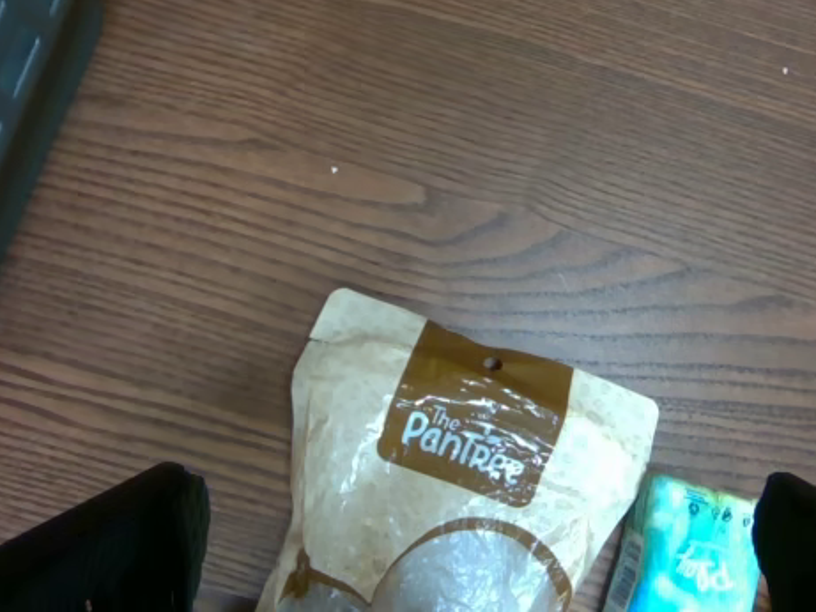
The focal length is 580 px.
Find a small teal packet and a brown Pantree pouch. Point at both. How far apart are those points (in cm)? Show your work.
Small teal packet: at (689, 570), depth ≈ 22.9 cm
Brown Pantree pouch: at (471, 450), depth ≈ 22.9 cm
Difference in the image plane ≈ 10.0 cm
Depth difference = 22.9 − 22.9 = 0.0 cm
Distance = √(difference in the image plane² + depth difference²) = √(10.0² + 0.0²) = 10.0 cm
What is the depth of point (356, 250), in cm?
26.4
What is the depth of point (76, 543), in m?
0.068
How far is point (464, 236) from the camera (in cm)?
27.1
